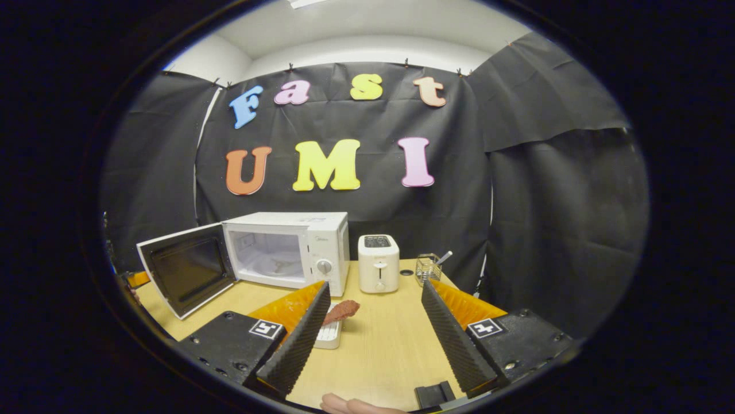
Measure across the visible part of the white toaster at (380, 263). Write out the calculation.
True span ~ 12.0 cm
Endpoints: (358, 263), (398, 263)
Span in pixels = 398 - 358 = 40 px
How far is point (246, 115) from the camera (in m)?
0.821
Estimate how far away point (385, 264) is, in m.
0.517
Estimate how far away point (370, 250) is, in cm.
53.8
